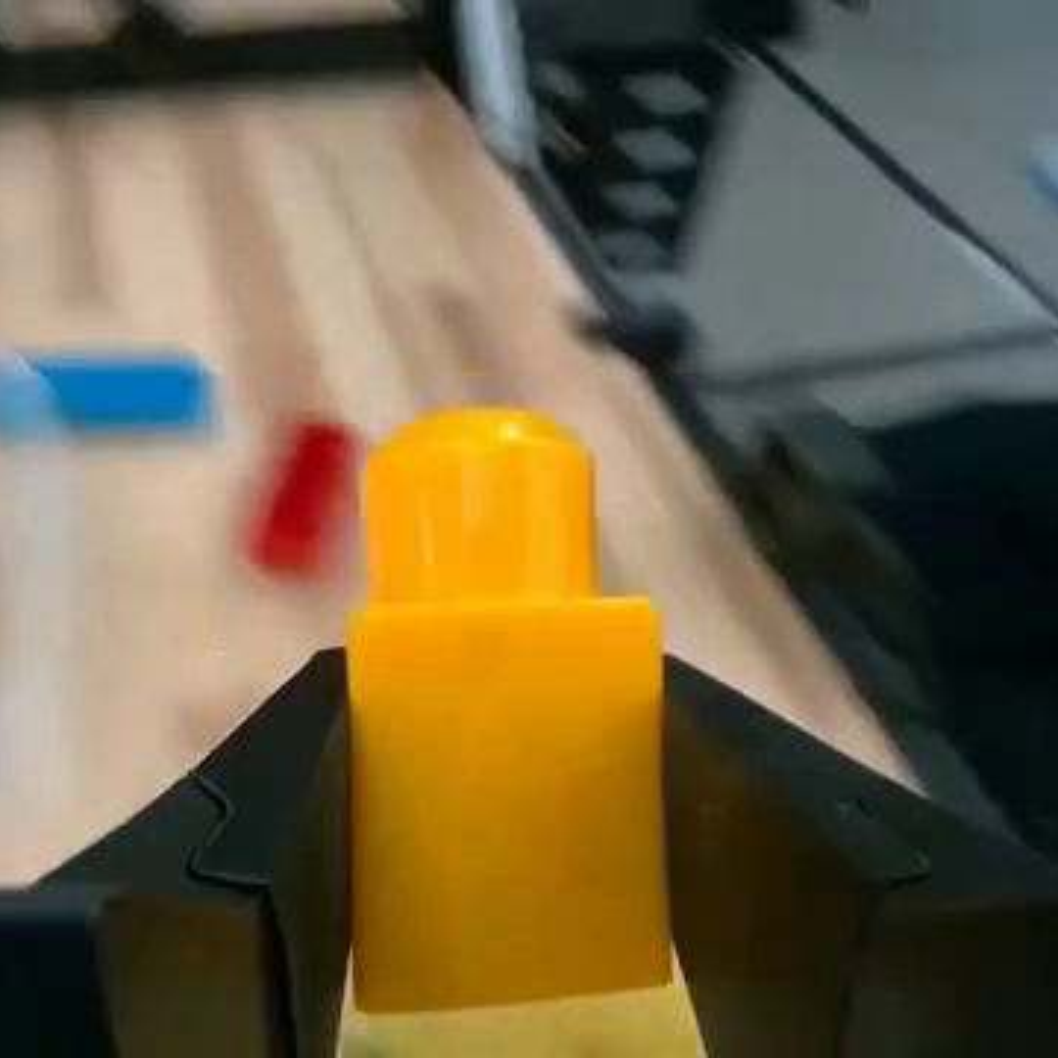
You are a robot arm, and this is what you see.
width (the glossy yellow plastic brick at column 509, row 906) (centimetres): 3.0
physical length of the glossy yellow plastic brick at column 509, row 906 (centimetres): 5.8
